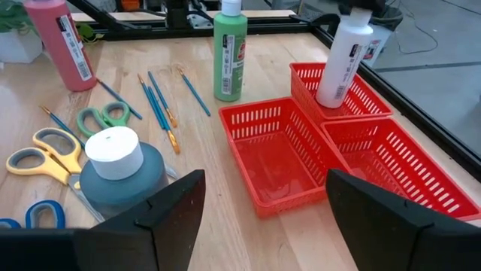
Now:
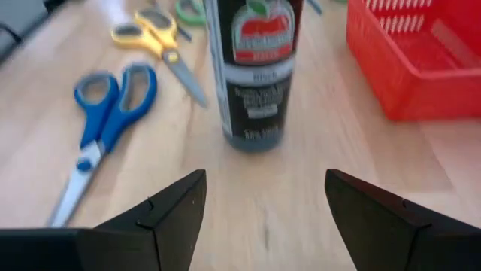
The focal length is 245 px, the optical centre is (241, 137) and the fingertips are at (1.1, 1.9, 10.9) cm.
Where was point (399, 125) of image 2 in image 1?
[266, 219]
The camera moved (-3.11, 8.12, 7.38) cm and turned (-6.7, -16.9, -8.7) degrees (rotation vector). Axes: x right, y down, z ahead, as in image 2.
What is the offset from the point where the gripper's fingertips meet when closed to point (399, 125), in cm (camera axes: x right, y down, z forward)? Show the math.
Match in image 1: (266, 219)
Lens distortion: small
Without the rotation = (266, 219) rotated by (6.7, 16.9, 8.7) degrees = (330, 201)
Disparity in y = 201 - 125 = 76 px
Pixels from centre = 201 - 137 = 64 px
Depth = (focal length × move down - pixels from centre × move ahead) / disparity = (245 × 8.12 - 64 × 7.38) / 76 = (1989.4 - 472.32) / 76 = 1517.08 / 76 = 20.0 cm
Right of the camera = (x - centre x) × depth / focal length = (399 - 241) × 20.0 / 245 = 12.9 cm
Down from the camera = (y - centre y) × depth / focal length = (125 - 137) × 20.0 / 245 = -1.0 cm
From the fingertips = (right, down, depth) - fingertips = (12.9, -1.0, 20.0) - (1.1, 1.9, 10.9) = (11.8, -2.9, 9.1) cm
Would closing now pinch that exact spot? no
